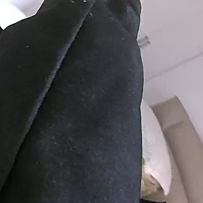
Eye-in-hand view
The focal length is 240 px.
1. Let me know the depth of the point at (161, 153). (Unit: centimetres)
147.2 centimetres
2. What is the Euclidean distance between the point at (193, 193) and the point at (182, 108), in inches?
27.8 inches
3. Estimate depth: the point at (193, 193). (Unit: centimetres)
160.1 centimetres
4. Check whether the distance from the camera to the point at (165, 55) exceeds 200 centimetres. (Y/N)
Y
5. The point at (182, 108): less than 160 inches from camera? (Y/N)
Y
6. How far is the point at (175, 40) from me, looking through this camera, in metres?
2.287 metres
